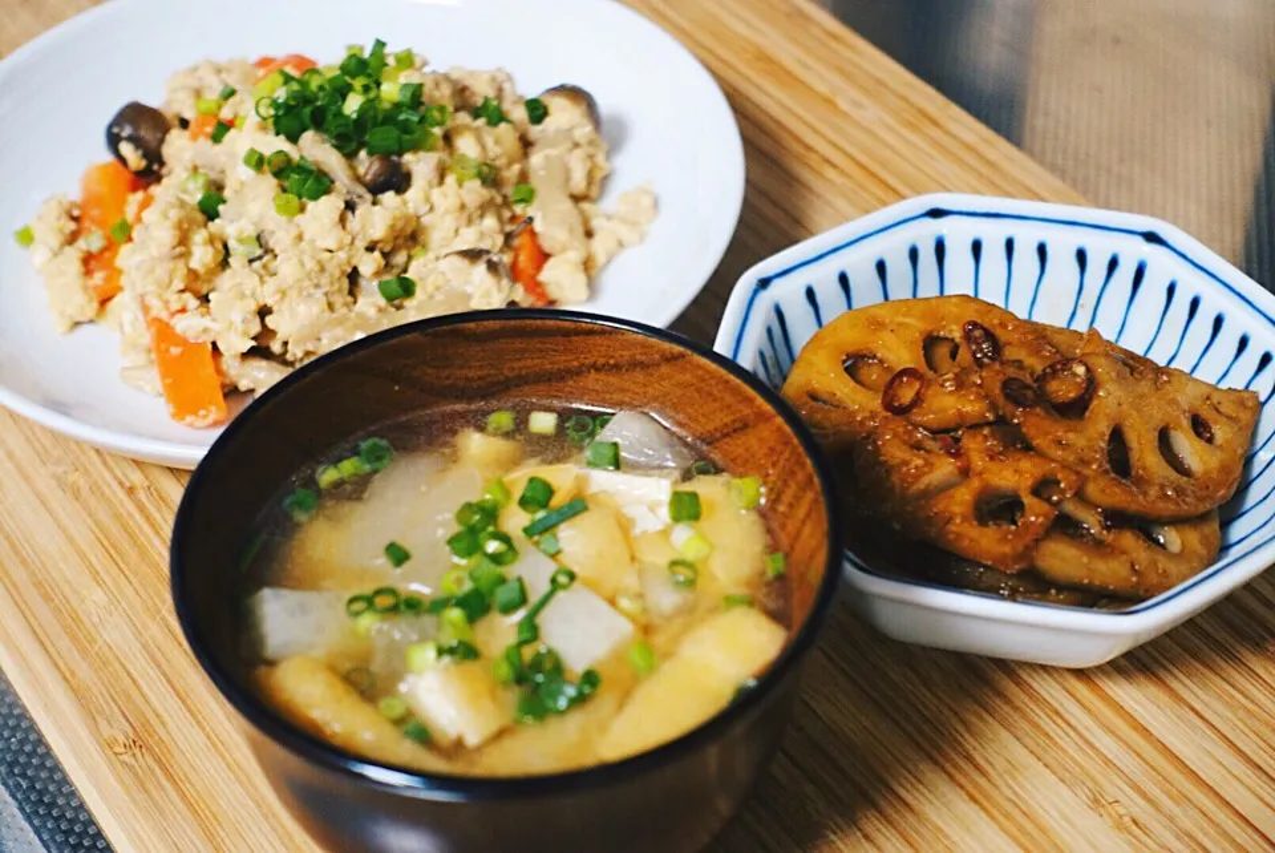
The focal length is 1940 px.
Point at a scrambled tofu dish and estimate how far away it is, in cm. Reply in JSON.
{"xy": [326, 217], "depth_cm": 46.7}
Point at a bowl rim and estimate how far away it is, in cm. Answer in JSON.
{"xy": [546, 781], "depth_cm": 30.4}
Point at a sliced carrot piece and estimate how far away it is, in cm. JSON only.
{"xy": [186, 376], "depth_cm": 45.0}
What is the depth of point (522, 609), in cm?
34.4
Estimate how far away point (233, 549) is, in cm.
35.4
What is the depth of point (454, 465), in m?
0.373
